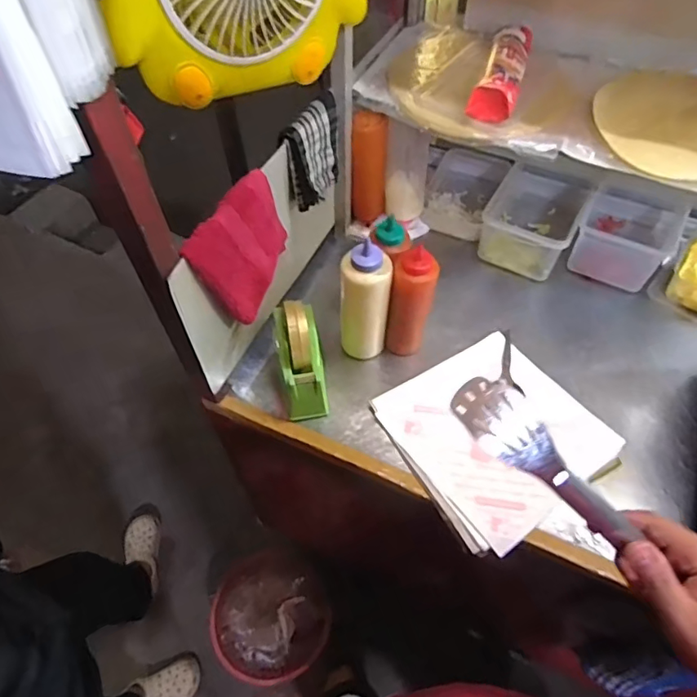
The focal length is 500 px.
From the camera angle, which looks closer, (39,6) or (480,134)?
(39,6)

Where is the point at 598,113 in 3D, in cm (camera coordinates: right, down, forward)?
(33.7, -31.5, 68.8)

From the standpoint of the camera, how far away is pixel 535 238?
84.4 centimetres

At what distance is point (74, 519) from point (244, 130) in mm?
1255

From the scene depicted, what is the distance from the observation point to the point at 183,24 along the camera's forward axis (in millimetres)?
488

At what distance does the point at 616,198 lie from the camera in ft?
3.069

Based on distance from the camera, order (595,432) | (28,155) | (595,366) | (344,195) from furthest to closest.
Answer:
(344,195) > (595,366) > (595,432) > (28,155)

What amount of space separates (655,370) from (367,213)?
1.771ft

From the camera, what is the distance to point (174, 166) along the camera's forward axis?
1.141 metres

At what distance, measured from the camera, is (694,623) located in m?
0.341

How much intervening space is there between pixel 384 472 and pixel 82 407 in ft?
5.367

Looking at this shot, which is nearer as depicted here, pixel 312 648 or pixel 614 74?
pixel 614 74

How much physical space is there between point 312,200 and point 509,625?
102.7 cm

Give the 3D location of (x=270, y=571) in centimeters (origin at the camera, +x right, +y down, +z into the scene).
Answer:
(-20.6, 59.2, 129.0)

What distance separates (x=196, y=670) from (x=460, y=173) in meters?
1.437

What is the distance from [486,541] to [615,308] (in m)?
0.471

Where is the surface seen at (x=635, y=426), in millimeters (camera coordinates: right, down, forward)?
(406, 111, 700)

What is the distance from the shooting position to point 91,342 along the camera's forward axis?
199.3cm

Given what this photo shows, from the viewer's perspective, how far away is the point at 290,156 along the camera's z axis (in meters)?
0.673

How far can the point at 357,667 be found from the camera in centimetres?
135.9

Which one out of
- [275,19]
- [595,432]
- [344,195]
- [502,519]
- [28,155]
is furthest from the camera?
[344,195]

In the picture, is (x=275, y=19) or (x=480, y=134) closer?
(x=275, y=19)

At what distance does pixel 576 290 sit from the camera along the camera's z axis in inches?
34.11
